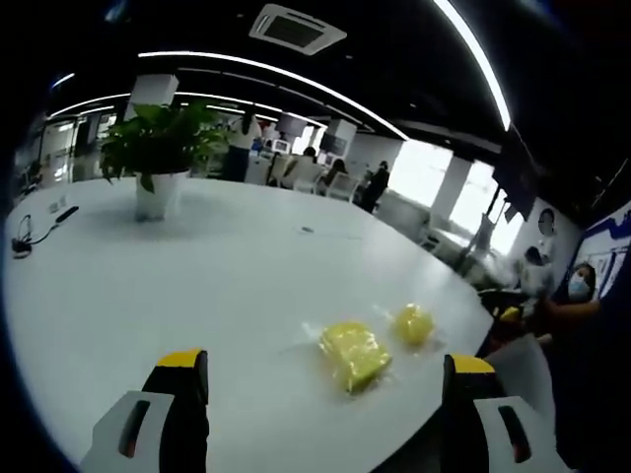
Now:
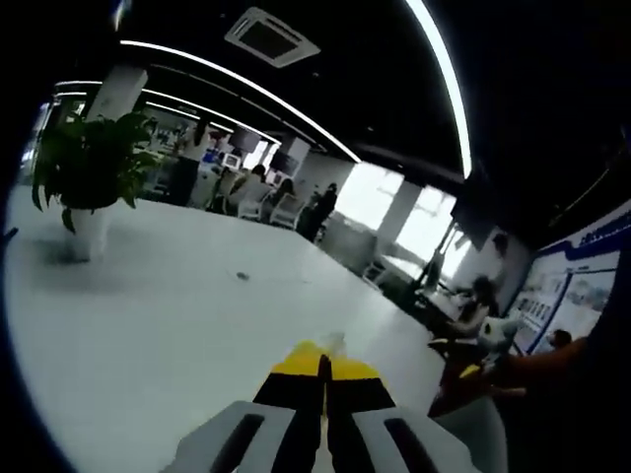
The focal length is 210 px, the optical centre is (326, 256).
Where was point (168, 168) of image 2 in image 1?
[219, 158]
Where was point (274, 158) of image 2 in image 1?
[322, 140]
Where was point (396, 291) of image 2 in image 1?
[450, 264]
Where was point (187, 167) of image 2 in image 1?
[238, 155]
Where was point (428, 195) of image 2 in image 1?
[478, 170]
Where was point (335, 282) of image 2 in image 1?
[390, 241]
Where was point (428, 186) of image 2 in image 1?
[477, 161]
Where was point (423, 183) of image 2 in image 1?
[472, 158]
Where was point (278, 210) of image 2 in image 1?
[332, 189]
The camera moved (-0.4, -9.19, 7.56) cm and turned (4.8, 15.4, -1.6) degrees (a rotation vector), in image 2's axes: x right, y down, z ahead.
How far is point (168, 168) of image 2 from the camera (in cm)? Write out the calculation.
Same point in image 1: (219, 158)
Lens distortion: too large to triangulate
Depth ≈ 199.9 cm
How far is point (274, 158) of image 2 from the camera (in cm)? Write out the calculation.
Same point in image 1: (322, 140)
Lens distortion: too large to triangulate
Depth ≈ 325.6 cm
